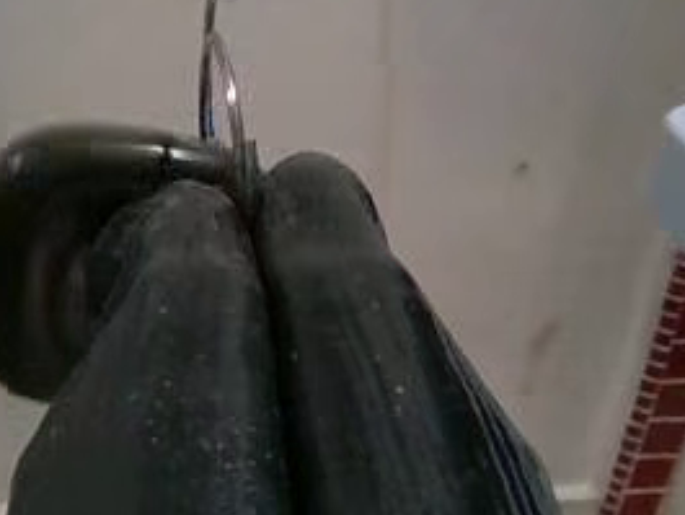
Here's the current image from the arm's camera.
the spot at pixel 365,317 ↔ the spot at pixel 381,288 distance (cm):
0.5
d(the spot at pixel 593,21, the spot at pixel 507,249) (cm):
21.4
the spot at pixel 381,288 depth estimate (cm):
7.4
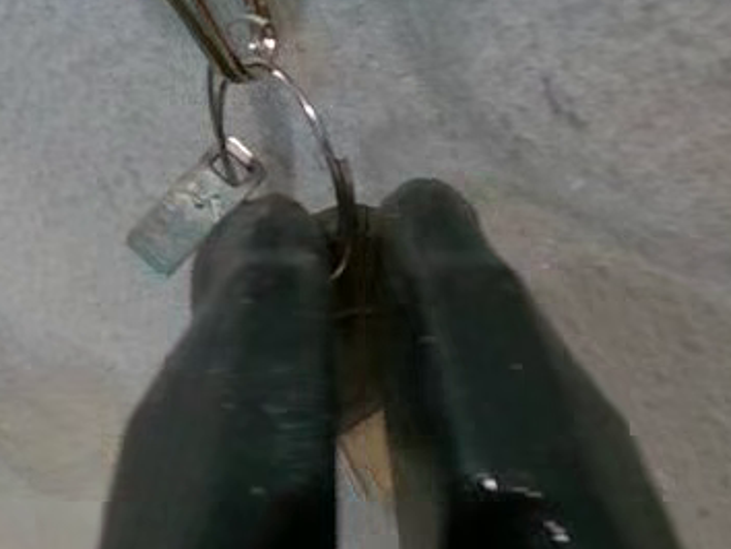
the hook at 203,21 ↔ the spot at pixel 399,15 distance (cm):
2.6
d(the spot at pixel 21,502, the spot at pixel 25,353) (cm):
7.1
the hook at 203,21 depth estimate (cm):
10.5
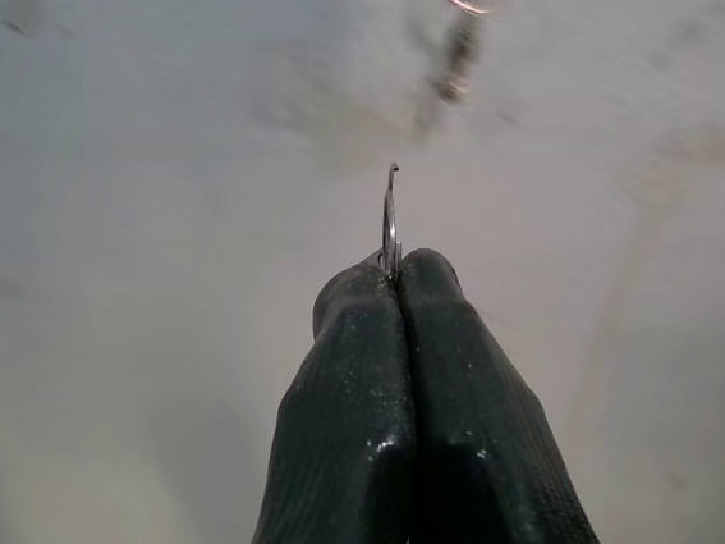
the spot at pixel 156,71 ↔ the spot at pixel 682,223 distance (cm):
36.8
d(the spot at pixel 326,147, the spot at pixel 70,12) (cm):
16.5
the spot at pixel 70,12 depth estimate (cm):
29.2
